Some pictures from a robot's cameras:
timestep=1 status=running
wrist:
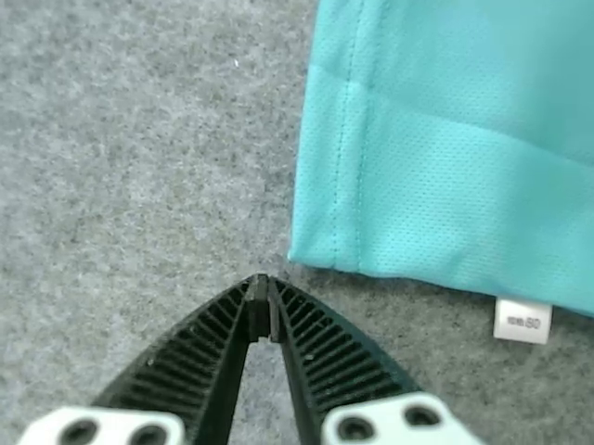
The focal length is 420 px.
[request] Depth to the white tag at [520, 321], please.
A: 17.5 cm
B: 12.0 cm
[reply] B
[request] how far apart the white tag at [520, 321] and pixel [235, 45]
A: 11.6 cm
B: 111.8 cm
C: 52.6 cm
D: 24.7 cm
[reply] A
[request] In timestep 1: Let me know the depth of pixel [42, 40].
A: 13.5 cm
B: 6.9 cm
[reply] A
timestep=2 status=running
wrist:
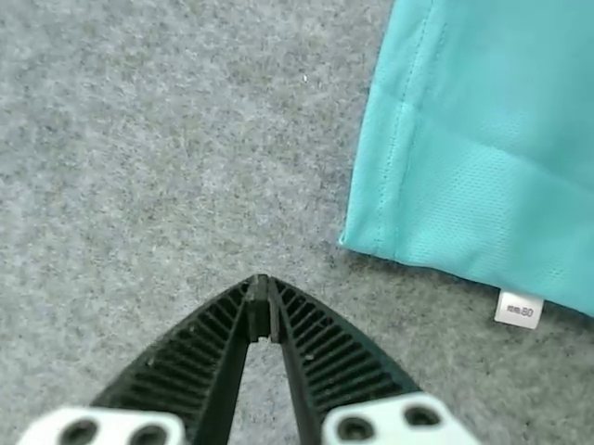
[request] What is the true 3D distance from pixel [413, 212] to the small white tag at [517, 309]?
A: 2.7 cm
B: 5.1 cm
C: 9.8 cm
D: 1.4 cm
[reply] B
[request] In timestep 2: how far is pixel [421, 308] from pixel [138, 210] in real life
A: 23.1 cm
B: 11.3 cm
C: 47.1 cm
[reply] B
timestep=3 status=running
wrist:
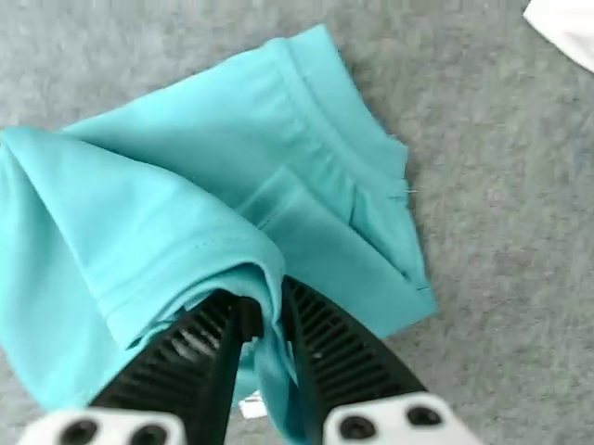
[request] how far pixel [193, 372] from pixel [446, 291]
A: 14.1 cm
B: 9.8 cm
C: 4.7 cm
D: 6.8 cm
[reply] A
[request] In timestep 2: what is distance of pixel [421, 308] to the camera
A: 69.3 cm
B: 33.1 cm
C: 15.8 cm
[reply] C
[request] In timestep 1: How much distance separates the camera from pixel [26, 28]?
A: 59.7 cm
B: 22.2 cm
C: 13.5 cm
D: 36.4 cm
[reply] C
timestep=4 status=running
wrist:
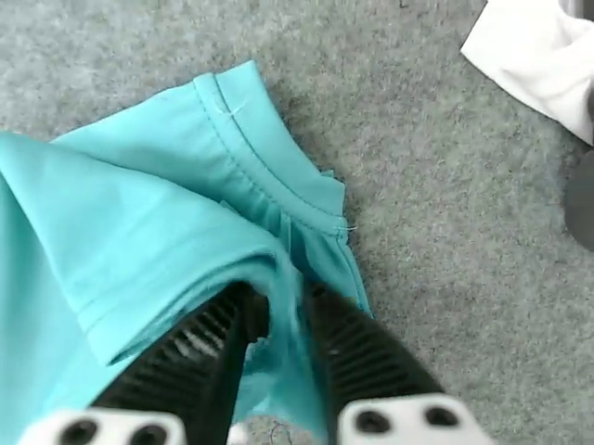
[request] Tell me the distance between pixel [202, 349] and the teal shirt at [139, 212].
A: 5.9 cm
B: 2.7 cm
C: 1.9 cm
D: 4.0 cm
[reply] A
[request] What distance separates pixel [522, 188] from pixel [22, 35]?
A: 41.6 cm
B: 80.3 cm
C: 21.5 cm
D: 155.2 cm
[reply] C
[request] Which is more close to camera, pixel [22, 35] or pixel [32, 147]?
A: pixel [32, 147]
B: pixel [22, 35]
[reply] A
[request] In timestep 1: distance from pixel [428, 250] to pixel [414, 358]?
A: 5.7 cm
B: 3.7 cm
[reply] B
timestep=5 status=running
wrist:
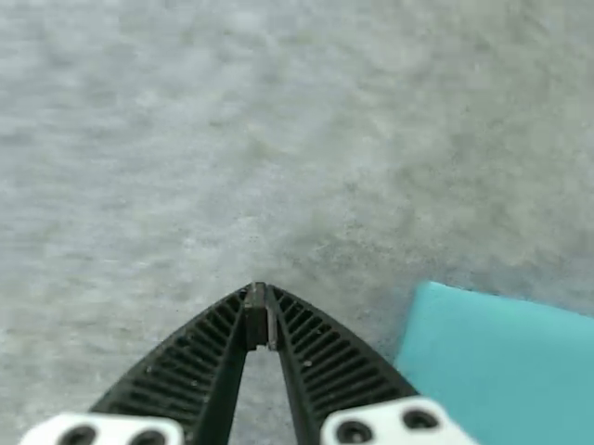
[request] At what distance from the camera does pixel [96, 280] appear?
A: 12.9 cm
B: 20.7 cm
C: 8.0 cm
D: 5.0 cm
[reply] A
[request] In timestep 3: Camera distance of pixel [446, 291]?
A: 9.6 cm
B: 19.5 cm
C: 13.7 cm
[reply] B
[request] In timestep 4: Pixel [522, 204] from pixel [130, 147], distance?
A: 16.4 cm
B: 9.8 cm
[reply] A
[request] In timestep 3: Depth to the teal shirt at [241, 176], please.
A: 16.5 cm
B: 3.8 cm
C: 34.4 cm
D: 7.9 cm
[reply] A
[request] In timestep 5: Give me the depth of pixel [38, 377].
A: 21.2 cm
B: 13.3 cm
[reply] B
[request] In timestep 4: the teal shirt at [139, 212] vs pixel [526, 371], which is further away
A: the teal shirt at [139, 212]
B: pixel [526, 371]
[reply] B
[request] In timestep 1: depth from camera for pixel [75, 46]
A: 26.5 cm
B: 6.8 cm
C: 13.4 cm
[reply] C
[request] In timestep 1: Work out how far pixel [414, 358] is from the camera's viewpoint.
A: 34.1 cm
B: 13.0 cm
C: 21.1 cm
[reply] B
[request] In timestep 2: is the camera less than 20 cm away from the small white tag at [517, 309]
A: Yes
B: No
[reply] A
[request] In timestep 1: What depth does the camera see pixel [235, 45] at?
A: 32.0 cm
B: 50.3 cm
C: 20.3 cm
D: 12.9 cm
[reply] D
